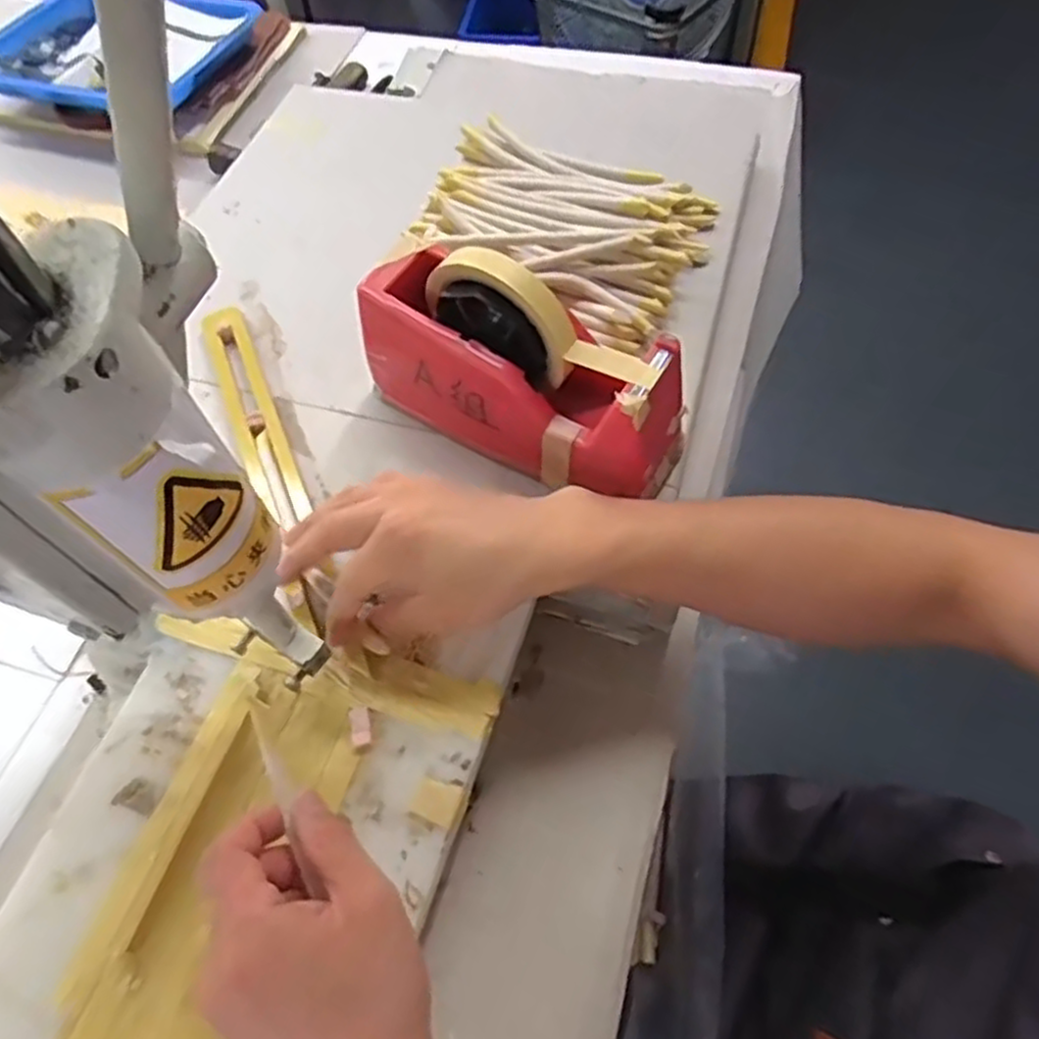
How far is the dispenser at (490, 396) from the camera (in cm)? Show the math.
Edge pixels: (356, 290), (681, 449)
Physical size ≈ 21.5 cm
Apparent size = √((681 − 356)² + (449 − 290)²) = 362 px
Focal length ≈ 750 px
Depth = focal length × physical size / apparent size = 750 × 21.5 / 362 = 44.5 cm
